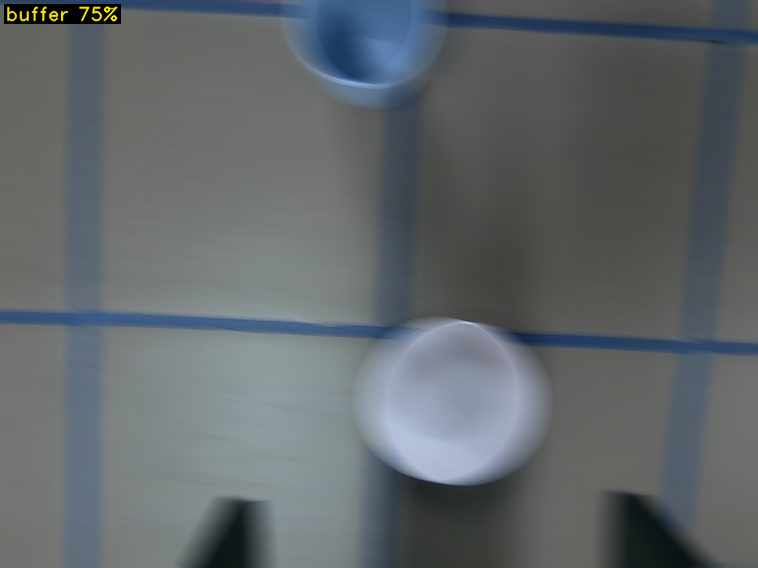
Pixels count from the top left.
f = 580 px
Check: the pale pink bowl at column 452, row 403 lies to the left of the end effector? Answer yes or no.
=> No.
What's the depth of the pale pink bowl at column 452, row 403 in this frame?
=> 45.4 cm.
